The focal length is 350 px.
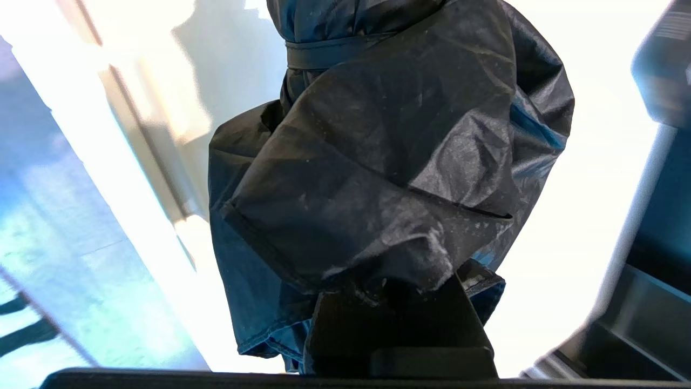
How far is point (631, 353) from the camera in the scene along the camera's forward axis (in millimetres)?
680

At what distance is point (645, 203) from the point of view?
0.43 meters

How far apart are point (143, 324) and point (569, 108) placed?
2.398 feet

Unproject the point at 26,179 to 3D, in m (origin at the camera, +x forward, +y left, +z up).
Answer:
(0.461, 0.431, 0.023)

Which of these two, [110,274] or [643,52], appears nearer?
[643,52]

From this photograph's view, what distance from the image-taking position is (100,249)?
0.54 m

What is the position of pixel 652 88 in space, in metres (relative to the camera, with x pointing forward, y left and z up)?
(0.279, -0.249, 0.088)

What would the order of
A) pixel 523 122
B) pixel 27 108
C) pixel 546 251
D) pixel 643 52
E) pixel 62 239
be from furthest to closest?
1. pixel 62 239
2. pixel 27 108
3. pixel 546 251
4. pixel 643 52
5. pixel 523 122

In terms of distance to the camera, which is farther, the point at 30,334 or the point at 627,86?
the point at 30,334

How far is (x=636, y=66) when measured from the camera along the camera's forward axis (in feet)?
0.88

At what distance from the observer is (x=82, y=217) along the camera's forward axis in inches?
20.13

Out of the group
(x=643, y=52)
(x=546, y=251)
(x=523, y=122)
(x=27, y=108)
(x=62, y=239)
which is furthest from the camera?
(x=62, y=239)

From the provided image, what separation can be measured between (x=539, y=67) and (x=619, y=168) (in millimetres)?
299

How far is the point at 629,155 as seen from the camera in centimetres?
33.6

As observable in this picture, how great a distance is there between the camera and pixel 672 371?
2.052ft

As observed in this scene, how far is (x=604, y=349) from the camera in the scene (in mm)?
679

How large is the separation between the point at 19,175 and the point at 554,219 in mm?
644

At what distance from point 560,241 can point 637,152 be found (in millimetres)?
118

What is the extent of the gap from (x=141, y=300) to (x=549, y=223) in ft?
2.11

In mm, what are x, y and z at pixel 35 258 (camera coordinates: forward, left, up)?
(503, 455, -90)

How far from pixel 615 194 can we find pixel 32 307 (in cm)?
80.3

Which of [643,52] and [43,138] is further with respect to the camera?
[43,138]

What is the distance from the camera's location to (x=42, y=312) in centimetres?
53.8
